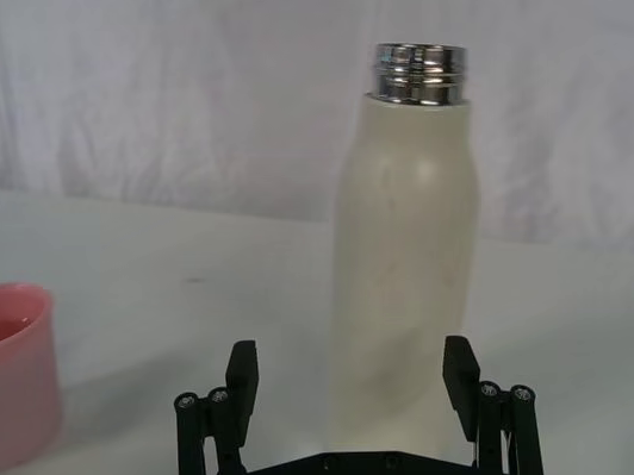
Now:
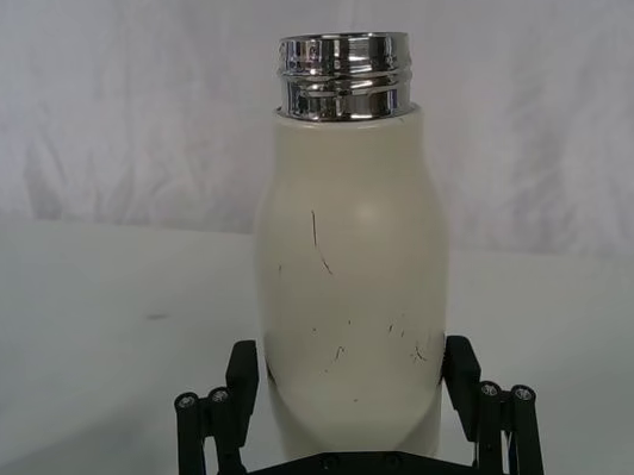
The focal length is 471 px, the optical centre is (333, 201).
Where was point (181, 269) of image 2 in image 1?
[213, 242]
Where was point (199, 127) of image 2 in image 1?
[226, 119]
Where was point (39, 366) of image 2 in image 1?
[101, 313]
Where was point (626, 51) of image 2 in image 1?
[607, 68]
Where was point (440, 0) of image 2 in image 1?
[449, 16]
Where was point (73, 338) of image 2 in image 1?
[126, 293]
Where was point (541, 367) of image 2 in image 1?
[527, 326]
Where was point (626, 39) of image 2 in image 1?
[607, 58]
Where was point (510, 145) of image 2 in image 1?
[505, 146]
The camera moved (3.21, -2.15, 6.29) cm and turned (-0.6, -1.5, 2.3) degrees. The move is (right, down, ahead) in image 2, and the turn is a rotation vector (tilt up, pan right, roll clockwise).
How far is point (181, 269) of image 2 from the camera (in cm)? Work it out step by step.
Same point in image 1: (213, 242)
Lens distortion: small
Corrected for the turn = (213, 242) rotated by (0.6, 1.5, -2.3) degrees = (228, 241)
Disparity in x = 228 − 181 = 47 px
Pixels from centre = 228 − 333 = -105 px
Depth = (focal length × move right − pixels from centre × move ahead) ÷ disparity = (471 × 3.21 − (-105) × 6.29) ÷ 47 = (1511.91 − (-660.45)) ÷ 47 = 2172.36 ÷ 47 = 46.2 cm
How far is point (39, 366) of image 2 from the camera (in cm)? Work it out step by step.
Same point in image 1: (101, 313)
Lens distortion: small
Corrected for the turn = (101, 313) rotated by (0.6, 1.5, -2.3) degrees = (121, 315)
Disparity in x = 121 − 39 = 82 px
Pixels from centre = 121 − 333 = -212 px
Depth = (focal length × move right − pixels from centre × move ahead) ÷ disparity = (471 × 3.21 − (-212) × 6.29) ÷ 82 = (1511.91 − (-1333.48)) ÷ 82 = 2845.39 ÷ 82 = 34.7 cm
